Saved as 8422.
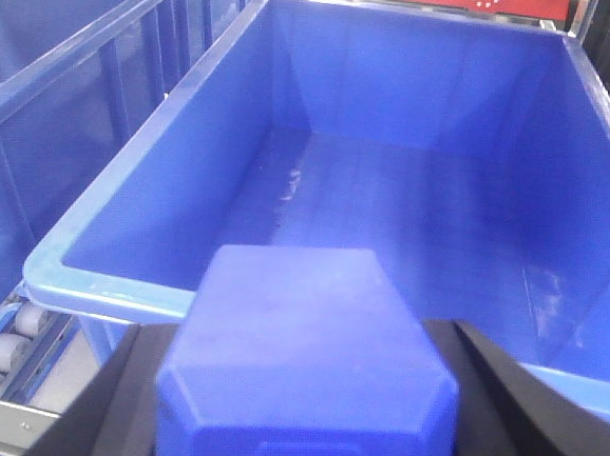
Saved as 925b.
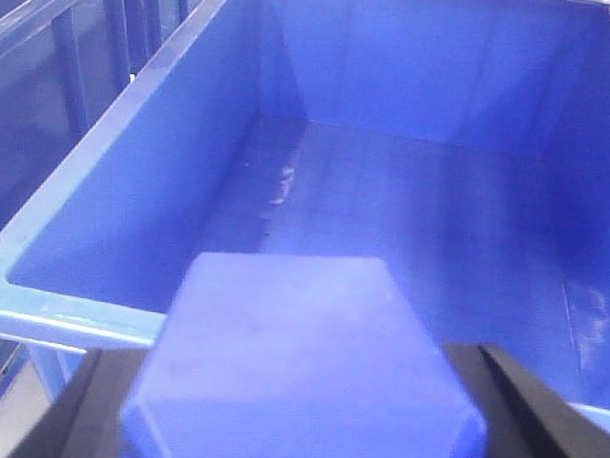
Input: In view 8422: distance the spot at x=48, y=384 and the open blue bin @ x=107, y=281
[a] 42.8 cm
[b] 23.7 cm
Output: b
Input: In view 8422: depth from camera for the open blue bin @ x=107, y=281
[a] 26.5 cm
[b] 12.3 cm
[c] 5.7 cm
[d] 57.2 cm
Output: a
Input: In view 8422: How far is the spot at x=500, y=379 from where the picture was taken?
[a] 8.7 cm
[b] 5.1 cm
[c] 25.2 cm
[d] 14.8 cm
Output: a
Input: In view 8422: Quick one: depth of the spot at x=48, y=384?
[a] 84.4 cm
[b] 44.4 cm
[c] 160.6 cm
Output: b
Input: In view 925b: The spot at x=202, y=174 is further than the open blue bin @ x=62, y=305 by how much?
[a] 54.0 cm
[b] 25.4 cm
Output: b
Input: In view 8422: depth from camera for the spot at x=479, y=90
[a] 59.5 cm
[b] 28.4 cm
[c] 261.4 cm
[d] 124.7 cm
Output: a
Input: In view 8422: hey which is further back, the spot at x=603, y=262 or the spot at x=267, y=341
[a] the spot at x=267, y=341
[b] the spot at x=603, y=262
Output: b
